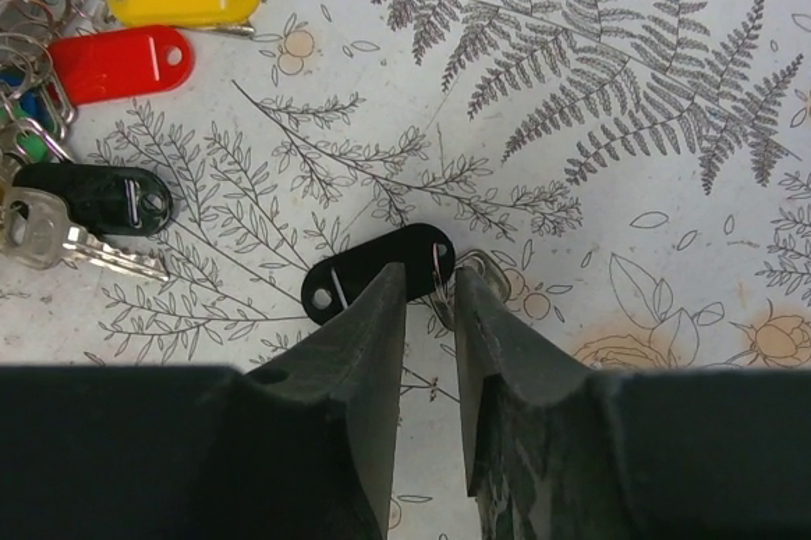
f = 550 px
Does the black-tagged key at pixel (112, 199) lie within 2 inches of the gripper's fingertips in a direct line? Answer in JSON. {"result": false}
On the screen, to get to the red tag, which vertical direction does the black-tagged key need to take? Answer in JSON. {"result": "up"}
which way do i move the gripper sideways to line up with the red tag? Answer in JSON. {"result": "left"}
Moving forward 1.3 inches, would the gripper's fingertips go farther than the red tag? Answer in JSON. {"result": false}
